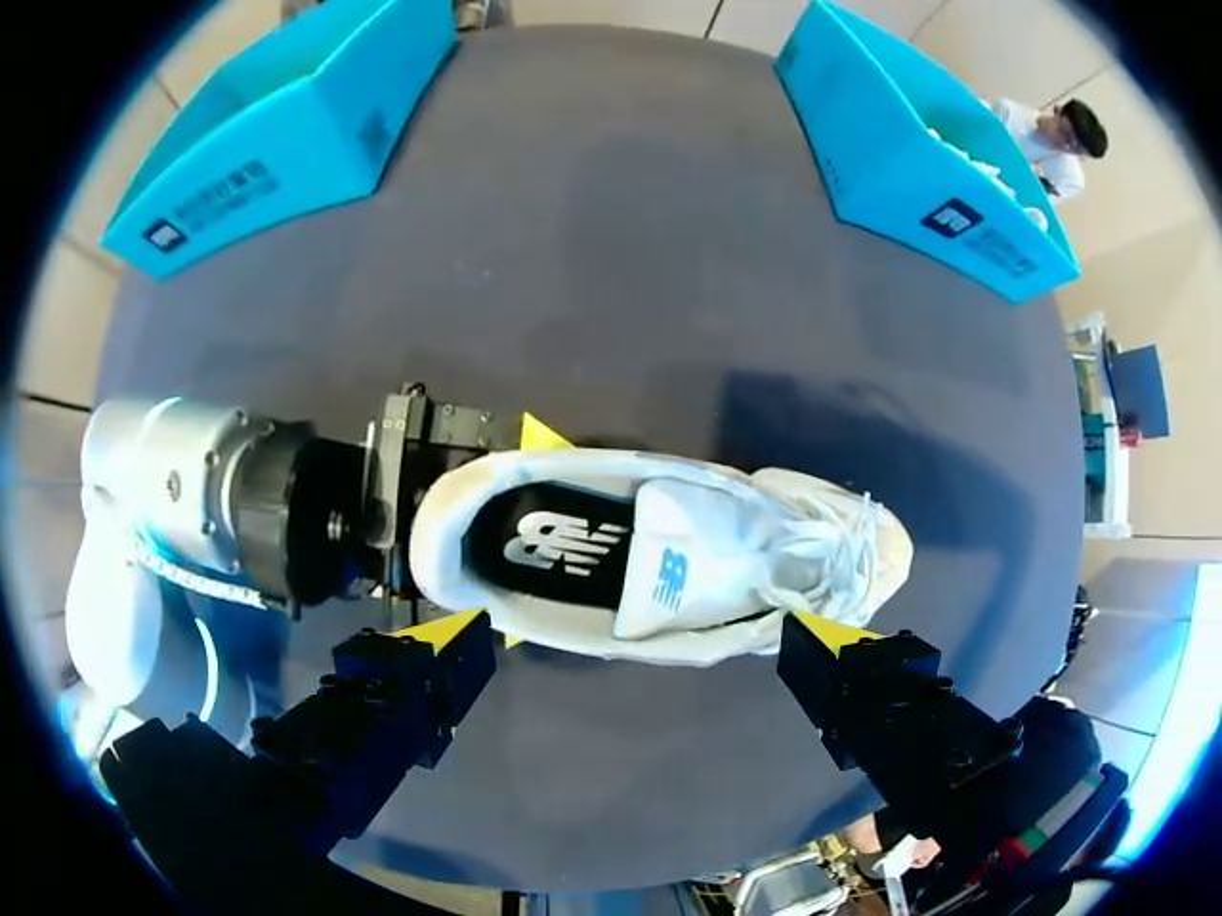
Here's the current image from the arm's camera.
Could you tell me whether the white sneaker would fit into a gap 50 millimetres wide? no
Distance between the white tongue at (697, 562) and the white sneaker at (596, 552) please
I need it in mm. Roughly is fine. approx. 65 millimetres
